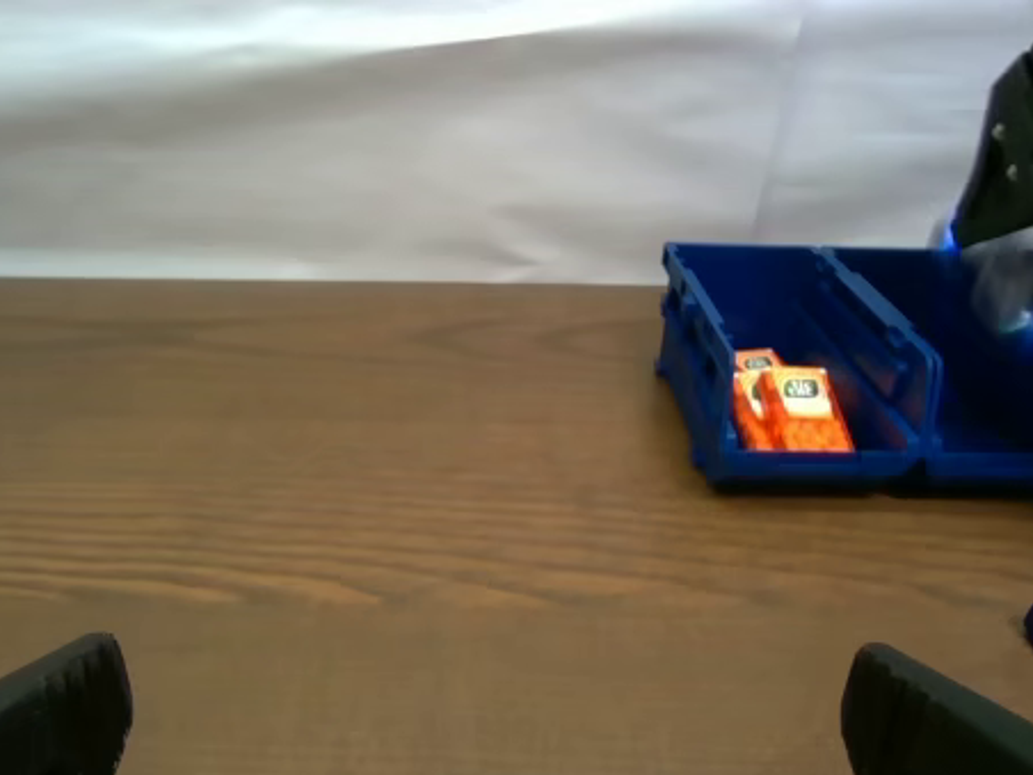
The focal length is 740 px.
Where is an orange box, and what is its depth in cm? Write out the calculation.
Pixel: (803, 414)
Edge pixels: (787, 367), (814, 450)
Apparent span = sqrt((814 - 787)^2 + (450 - 367)^2) = 87 px
True span: about 4.7 cm
Depth = focal length * true span / apparent span = 740 * 4.7 / 87 = 40.0 cm
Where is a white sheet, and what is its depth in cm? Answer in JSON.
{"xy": [87, 138], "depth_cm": 53.7}
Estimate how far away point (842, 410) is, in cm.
41.1
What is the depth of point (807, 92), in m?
0.515
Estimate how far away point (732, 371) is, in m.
0.350
